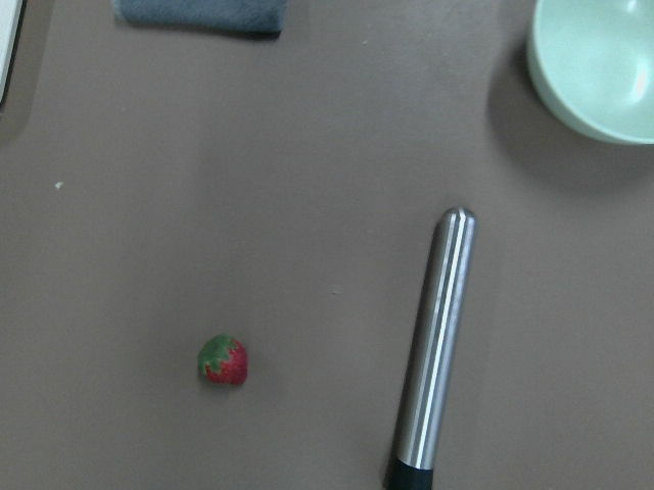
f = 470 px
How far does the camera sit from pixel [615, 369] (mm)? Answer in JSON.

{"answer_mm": 325}

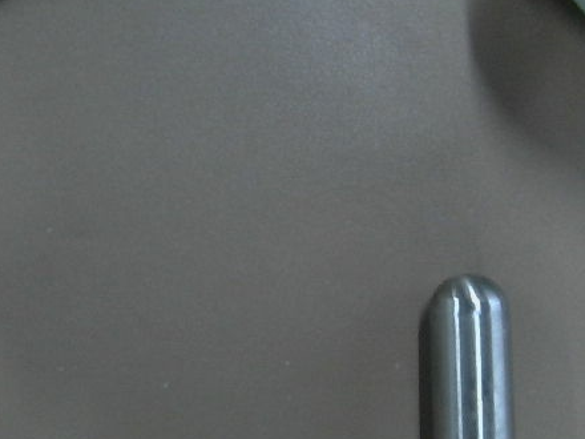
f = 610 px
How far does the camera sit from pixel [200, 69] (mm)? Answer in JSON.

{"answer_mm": 210}

